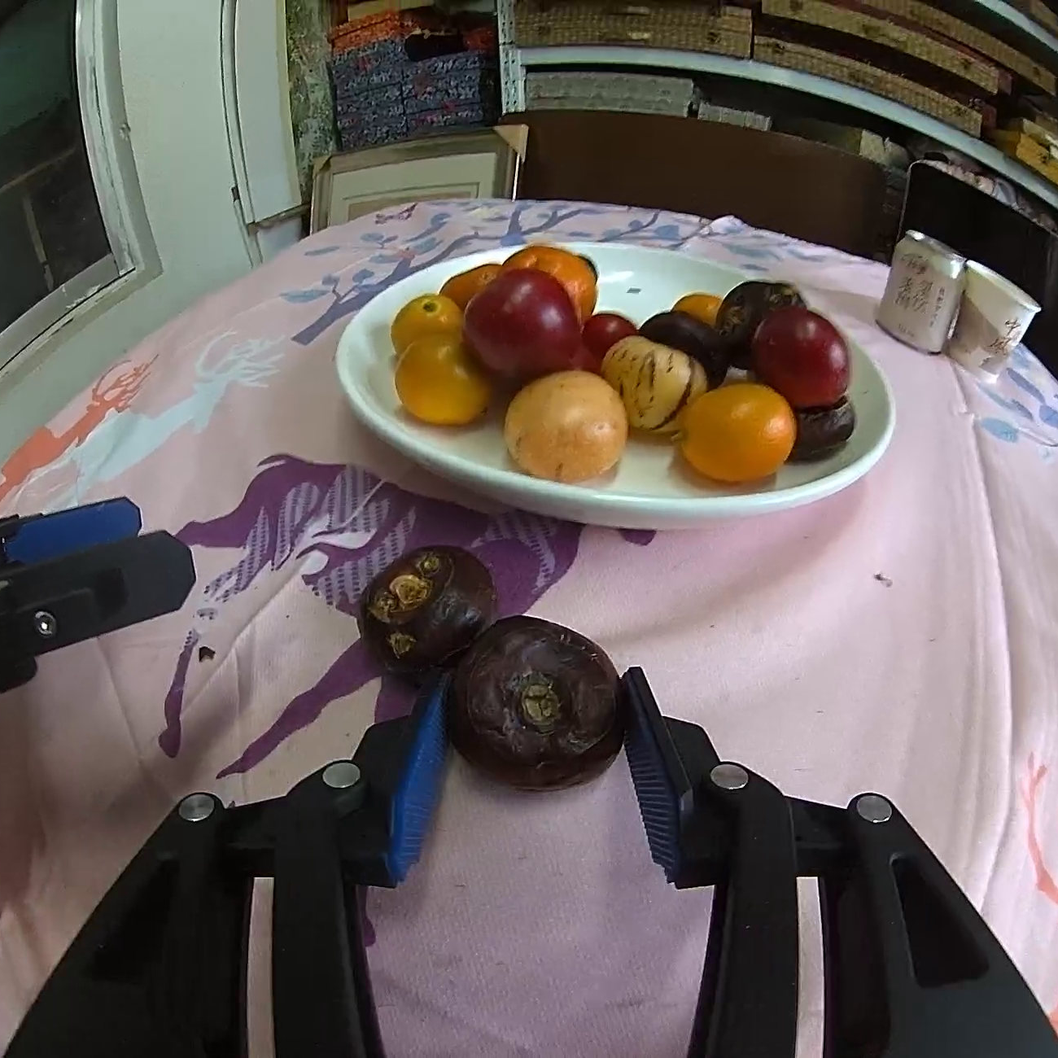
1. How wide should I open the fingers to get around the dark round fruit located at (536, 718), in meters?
0.040 m
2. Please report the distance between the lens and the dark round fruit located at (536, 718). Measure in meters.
0.103 m
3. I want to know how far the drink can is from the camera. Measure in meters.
0.246 m
